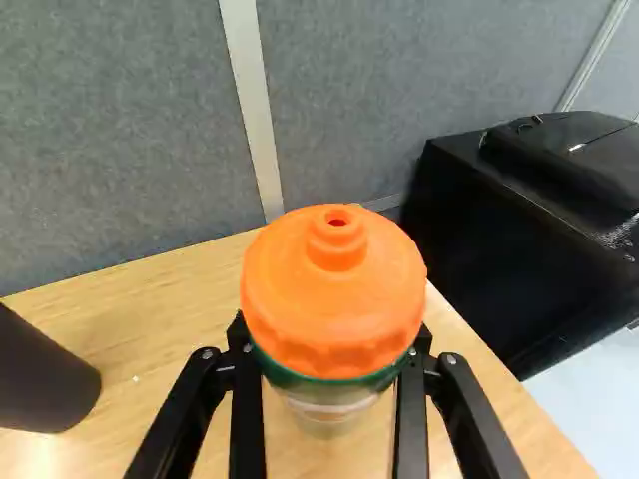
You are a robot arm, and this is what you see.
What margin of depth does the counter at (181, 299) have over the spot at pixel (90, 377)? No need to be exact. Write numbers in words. ten centimetres
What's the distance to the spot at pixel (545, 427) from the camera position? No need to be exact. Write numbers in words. twenty-four centimetres
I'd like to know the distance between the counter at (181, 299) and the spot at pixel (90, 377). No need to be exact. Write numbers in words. twelve centimetres
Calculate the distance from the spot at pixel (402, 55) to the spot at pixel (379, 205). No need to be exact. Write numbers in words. thirty-one centimetres
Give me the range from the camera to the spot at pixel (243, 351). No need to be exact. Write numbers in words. twelve centimetres
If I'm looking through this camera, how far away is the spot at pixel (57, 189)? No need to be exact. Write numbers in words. thirty-one centimetres
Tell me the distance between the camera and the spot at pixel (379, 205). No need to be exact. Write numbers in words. sixty-two centimetres
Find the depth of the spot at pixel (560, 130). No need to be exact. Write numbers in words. forty-four centimetres
